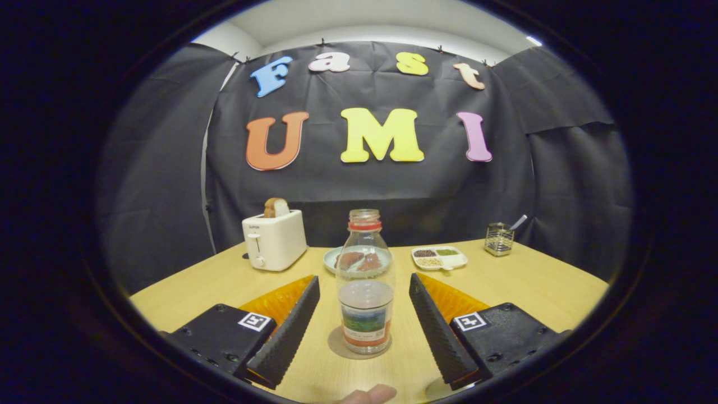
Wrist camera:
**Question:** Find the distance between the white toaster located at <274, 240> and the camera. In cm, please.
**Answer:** 42.5

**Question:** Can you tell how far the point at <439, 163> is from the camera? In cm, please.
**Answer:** 71.4

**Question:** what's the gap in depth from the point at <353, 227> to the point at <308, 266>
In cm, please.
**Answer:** 32.3

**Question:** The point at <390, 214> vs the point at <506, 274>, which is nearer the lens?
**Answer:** point at <506, 274>

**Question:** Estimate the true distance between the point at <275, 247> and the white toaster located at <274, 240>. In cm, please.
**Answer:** 2.3

